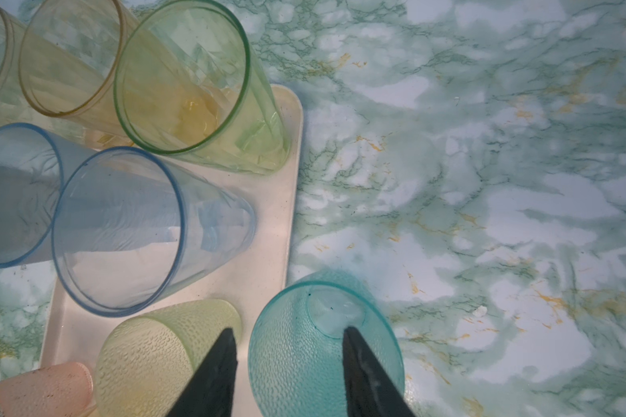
Q: Depth of the pale blue tumbler at 19,168 from the viewer (cm)?
A: 18.1 cm
Q: find the forward offset of the tray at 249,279 from the fingertips along the gripper's pointing direction
Use cm.
A: 13.8 cm
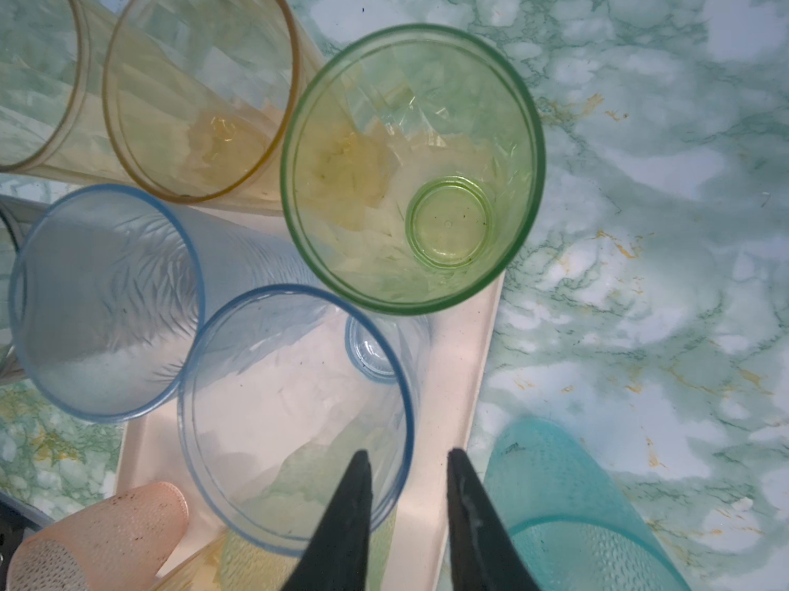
Q: Depth of the short green tumbler at 429,208 from the viewer (cm)?
A: 24.5 cm
Q: find the forward offset of the tray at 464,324 from the fingertips along the gripper's pointing direction
Use cm.
A: 14.0 cm
